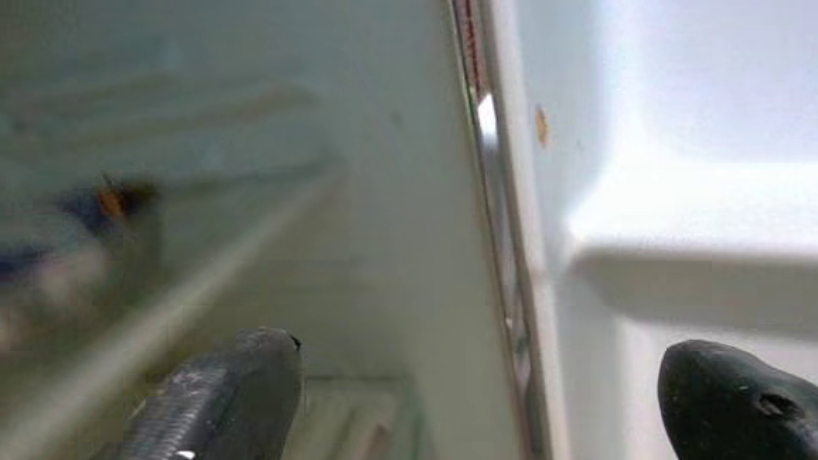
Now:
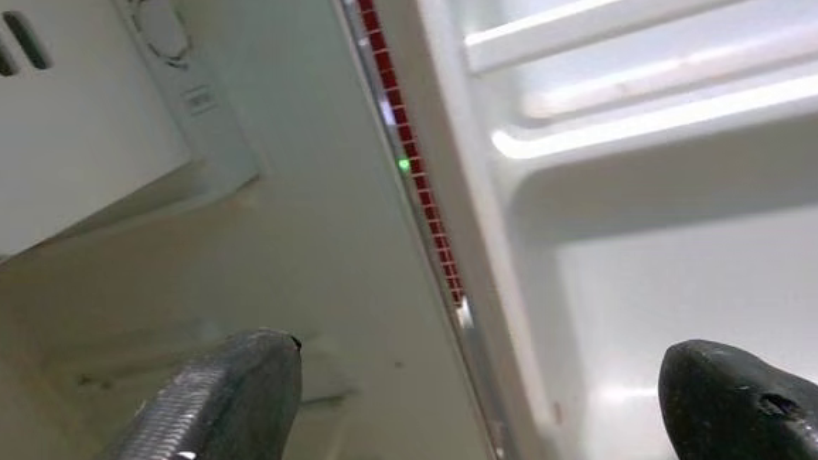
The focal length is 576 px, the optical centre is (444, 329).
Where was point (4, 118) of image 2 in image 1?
out of view
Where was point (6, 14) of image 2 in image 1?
out of view
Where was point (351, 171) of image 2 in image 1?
out of view
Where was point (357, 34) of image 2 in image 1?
out of view
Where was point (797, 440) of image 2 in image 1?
on the gripper
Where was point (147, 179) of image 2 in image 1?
out of view
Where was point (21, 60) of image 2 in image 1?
out of view
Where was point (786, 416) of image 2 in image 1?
on the gripper
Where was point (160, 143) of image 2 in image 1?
out of view
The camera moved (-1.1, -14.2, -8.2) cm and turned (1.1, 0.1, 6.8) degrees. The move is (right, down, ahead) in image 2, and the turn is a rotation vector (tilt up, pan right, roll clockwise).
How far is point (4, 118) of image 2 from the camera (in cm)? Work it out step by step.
Same point in image 1: out of view, so can't triangulate
Estimated depth ≈ 21.9 cm
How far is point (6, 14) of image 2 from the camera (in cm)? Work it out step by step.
Same point in image 1: out of view, so can't triangulate
Estimated depth ≈ 22.6 cm
